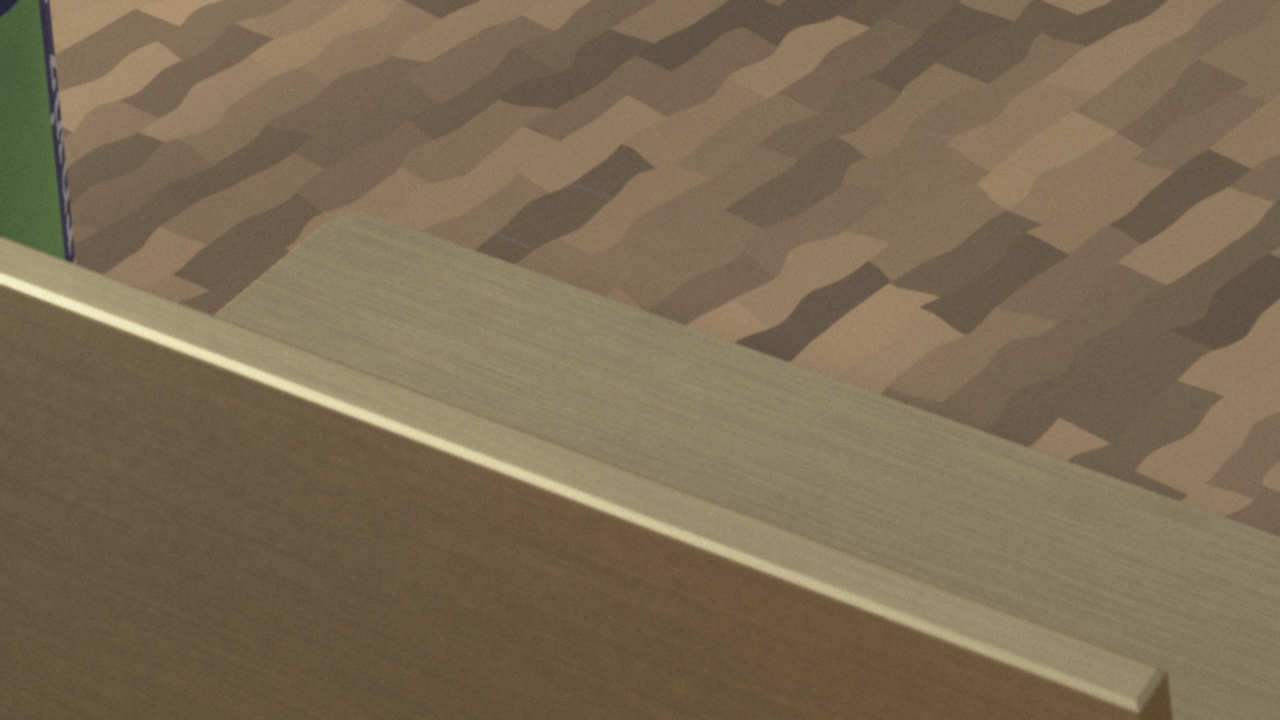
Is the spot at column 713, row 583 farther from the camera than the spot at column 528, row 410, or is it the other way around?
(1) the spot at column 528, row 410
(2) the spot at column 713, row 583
1
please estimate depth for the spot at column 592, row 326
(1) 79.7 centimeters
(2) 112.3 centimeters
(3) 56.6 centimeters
2
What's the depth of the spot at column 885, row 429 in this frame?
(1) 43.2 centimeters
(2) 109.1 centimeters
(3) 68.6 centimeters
2
